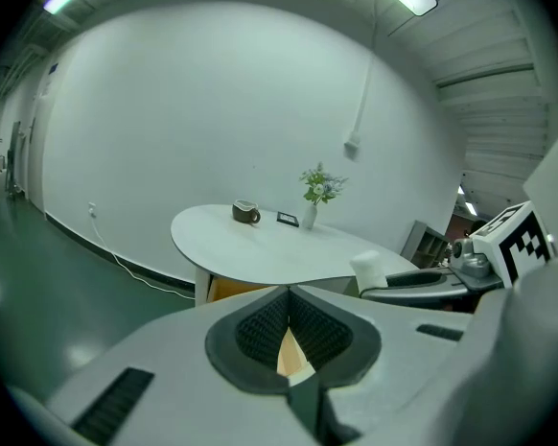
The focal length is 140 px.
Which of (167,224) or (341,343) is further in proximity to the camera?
(167,224)

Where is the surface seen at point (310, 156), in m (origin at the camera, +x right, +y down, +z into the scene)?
(0.181, -0.388, 0.785)

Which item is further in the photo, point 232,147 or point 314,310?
point 232,147

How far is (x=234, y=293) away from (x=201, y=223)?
253 mm

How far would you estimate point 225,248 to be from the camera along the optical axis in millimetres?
346

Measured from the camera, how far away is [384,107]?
719 mm

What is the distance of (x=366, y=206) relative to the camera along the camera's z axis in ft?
3.09

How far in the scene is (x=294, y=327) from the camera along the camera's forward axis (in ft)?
0.32

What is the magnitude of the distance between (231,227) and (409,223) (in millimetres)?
1532

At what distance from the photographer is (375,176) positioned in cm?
88.1

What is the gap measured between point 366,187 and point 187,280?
1.46 m

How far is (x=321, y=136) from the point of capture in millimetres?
753

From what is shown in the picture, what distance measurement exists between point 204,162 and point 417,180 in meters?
1.67

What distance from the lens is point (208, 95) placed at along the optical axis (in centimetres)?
59.5

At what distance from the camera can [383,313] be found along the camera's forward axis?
0.06m

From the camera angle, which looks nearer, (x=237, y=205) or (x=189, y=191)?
(x=237, y=205)

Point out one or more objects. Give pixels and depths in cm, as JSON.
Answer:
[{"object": "orange strip", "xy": [234, 288], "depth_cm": 44.5}]

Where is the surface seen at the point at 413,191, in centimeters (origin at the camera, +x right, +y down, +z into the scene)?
(120.0, -27.4, 98.0)
